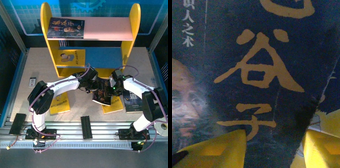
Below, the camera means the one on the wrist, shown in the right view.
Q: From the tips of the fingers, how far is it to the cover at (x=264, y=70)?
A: 4.8 centimeters
